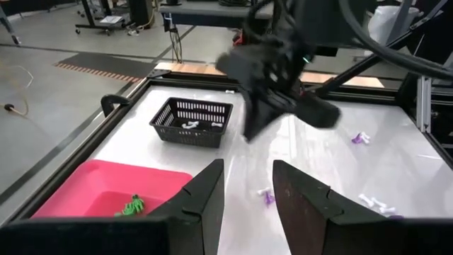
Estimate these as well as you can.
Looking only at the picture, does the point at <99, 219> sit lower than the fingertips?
yes
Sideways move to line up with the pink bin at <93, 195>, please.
left by 23.5 cm
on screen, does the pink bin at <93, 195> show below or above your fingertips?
below
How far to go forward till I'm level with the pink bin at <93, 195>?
22.0 cm
